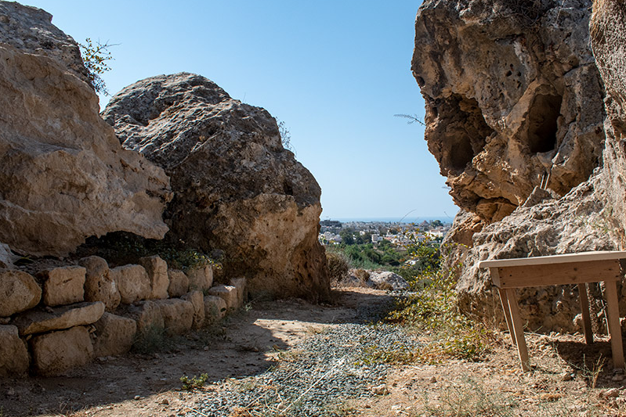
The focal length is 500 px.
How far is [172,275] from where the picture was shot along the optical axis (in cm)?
626

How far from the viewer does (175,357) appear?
5125mm

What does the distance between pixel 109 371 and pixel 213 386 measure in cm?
103

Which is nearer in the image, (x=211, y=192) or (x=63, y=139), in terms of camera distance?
(x=63, y=139)

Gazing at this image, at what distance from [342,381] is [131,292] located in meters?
2.67

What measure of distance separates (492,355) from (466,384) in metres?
0.91

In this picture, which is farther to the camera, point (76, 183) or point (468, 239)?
point (468, 239)

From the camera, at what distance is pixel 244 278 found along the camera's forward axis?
26.7ft

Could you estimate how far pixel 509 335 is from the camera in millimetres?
5026

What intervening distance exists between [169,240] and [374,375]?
4.47 m

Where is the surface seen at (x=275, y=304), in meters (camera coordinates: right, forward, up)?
(-0.62, 8.29, -1.61)

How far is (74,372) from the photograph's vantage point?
443cm

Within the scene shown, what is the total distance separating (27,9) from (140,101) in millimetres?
2269

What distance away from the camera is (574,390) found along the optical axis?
350cm

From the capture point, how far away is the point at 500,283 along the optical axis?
3.99 m

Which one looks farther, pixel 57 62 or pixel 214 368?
pixel 57 62

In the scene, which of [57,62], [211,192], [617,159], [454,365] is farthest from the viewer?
[211,192]

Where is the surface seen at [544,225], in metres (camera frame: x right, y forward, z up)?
(2.50, 5.22, -0.19)

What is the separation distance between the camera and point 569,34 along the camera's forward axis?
722 cm

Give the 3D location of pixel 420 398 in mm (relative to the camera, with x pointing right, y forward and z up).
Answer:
(807, 3675, -1430)

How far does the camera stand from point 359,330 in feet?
21.5

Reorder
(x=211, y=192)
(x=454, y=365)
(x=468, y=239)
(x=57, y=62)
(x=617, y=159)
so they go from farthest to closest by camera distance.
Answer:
(x=468, y=239)
(x=211, y=192)
(x=57, y=62)
(x=454, y=365)
(x=617, y=159)

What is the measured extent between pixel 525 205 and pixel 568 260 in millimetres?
2554
